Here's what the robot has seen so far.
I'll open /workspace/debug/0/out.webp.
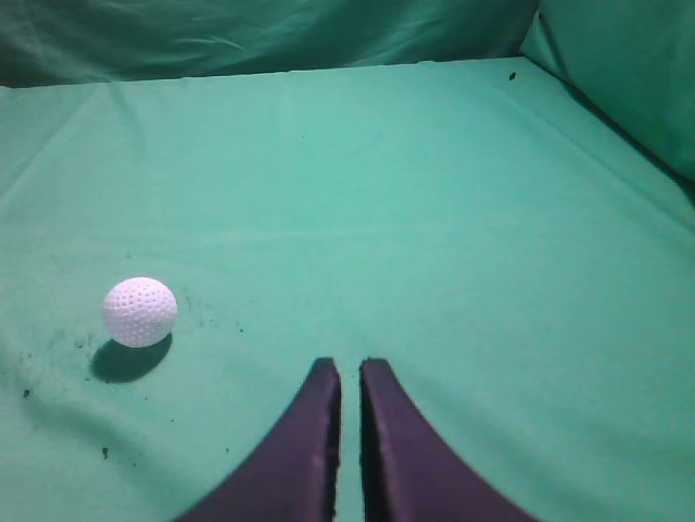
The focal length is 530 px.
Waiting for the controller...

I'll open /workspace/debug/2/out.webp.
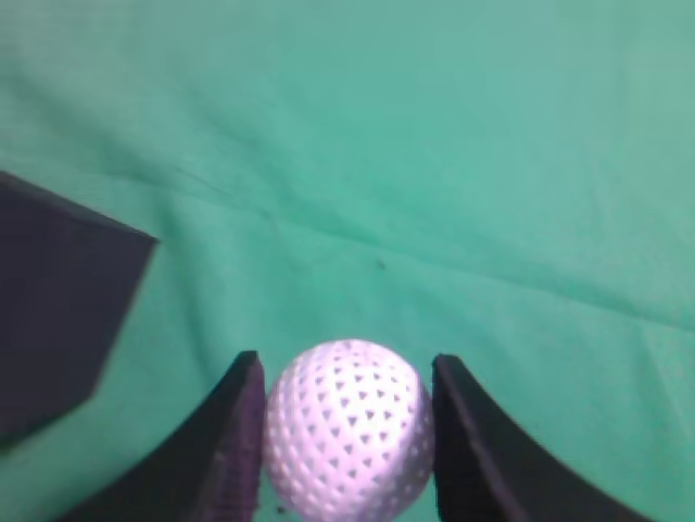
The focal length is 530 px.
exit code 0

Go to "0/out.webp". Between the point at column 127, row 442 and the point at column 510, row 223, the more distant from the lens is the point at column 510, row 223.
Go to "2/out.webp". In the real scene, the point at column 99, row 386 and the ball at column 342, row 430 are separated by 0.193 metres, point to point.
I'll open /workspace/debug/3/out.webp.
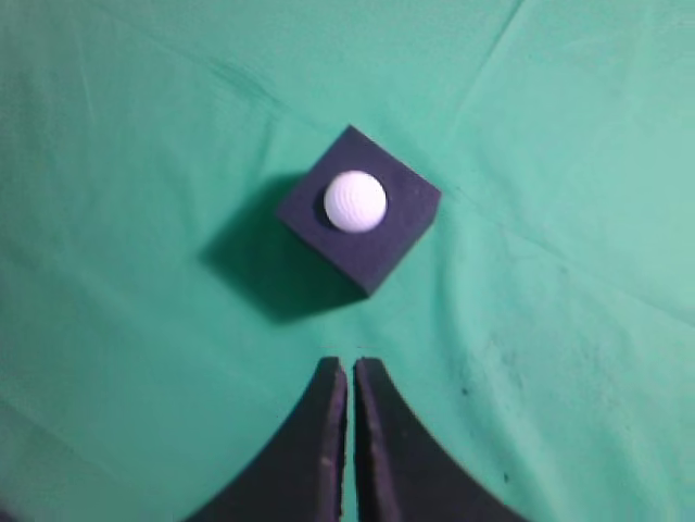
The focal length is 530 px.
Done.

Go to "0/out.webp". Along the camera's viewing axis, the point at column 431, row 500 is 0.067 metres out.
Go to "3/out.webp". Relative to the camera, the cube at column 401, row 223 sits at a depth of 0.352 metres.
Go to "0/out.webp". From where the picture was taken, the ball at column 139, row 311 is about 0.294 metres away.
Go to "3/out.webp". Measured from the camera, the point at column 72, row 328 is 0.444 metres away.
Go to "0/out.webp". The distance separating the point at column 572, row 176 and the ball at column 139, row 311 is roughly 0.342 metres.
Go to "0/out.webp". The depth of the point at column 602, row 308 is 0.319 metres.
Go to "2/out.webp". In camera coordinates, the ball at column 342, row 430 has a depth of 0.099 metres.
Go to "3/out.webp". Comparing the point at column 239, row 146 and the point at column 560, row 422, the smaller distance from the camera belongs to the point at column 560, row 422.
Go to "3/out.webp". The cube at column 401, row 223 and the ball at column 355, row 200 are 0.035 metres apart.
